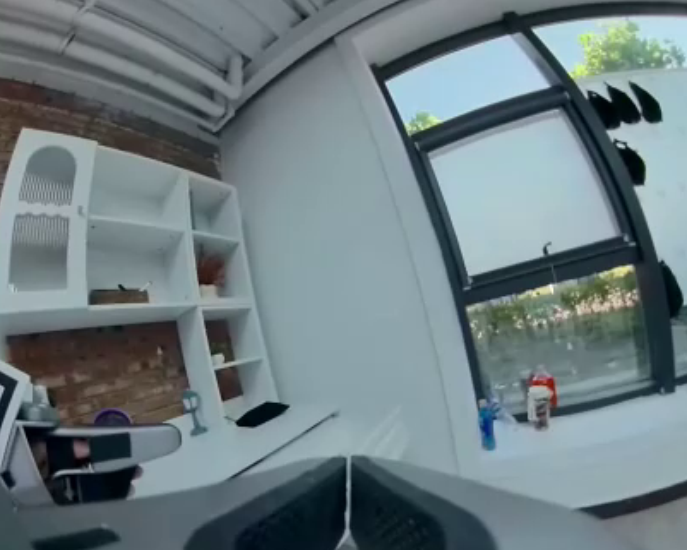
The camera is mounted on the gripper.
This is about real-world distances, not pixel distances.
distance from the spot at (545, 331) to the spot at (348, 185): 113.2 centimeters
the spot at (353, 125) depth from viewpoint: 121.4 centimeters
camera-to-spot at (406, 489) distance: 6.4 centimeters
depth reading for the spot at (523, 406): 97.3 centimeters
